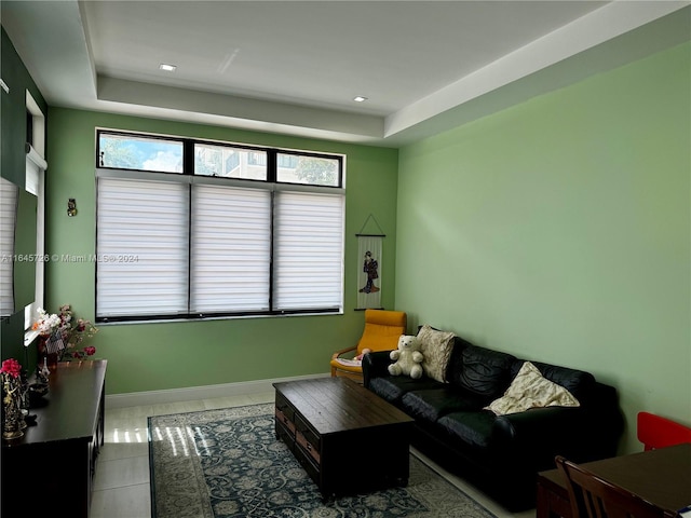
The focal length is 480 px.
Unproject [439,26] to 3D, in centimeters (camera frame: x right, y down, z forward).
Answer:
(63, -154, 319)

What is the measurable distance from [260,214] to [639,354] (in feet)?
12.5

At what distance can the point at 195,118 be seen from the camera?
4.79m

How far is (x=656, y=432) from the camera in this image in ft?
9.66

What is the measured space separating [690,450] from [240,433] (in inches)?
126

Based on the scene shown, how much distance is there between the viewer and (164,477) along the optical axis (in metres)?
3.33

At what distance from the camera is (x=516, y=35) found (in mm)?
3285

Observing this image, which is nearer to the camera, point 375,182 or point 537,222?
point 537,222

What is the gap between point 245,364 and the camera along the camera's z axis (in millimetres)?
5309

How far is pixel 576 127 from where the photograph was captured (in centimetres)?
364

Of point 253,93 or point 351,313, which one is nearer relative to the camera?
point 253,93

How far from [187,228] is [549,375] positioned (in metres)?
3.67

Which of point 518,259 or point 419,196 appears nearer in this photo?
point 518,259

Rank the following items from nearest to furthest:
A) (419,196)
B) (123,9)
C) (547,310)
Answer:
1. (123,9)
2. (547,310)
3. (419,196)

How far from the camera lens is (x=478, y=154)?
464 centimetres

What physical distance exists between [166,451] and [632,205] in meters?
3.85

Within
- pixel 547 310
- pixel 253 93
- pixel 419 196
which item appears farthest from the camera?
pixel 419 196

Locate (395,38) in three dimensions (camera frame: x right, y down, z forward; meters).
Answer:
(0.35, -1.55, 3.38)

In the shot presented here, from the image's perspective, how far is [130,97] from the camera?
4.35m

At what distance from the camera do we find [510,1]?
9.35ft

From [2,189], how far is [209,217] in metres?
2.50

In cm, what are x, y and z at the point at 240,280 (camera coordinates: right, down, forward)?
(-116, 23, 529)

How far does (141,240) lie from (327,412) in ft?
8.88
